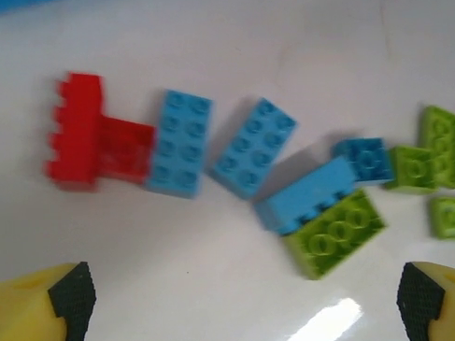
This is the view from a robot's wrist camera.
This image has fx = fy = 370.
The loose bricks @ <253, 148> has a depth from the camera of 0.24m.
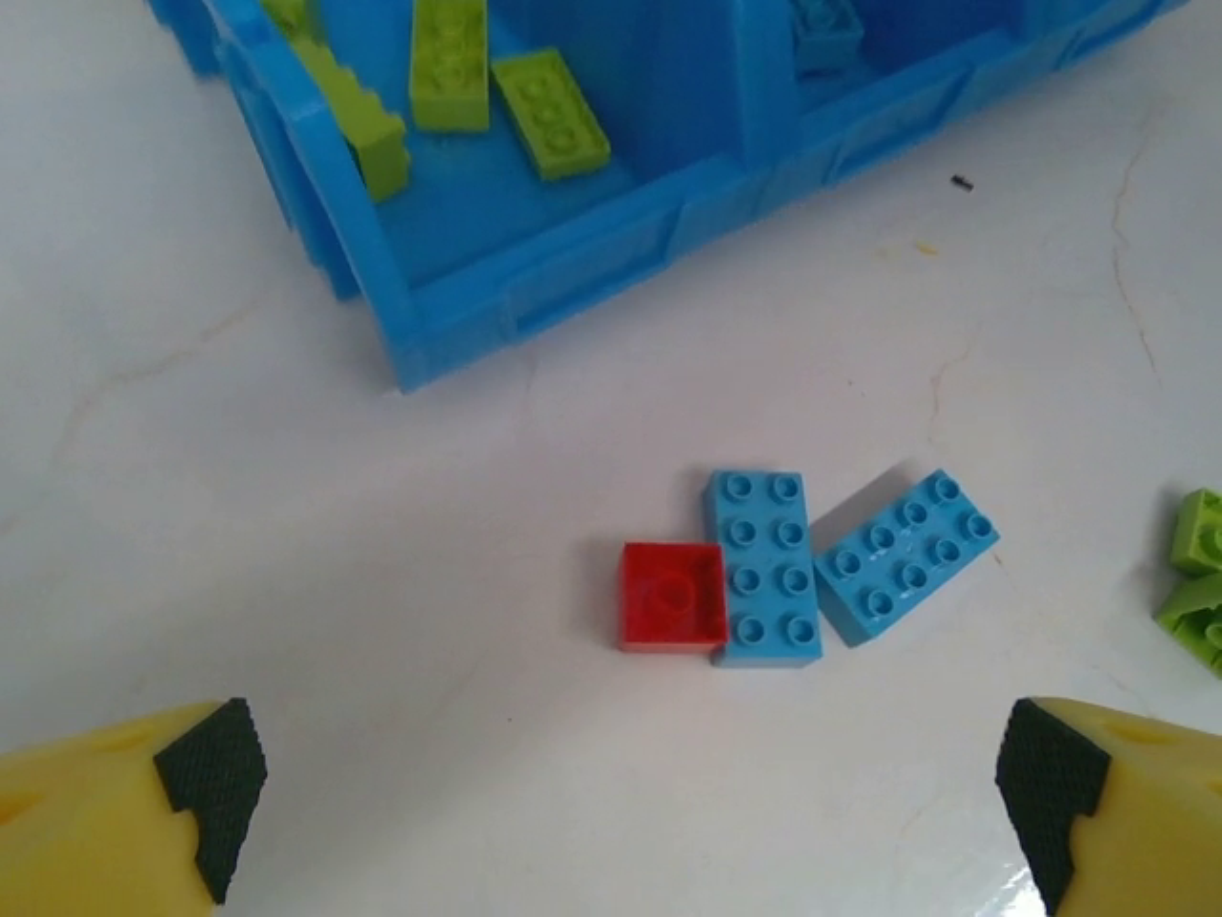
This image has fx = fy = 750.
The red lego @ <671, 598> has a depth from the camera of 0.23m.
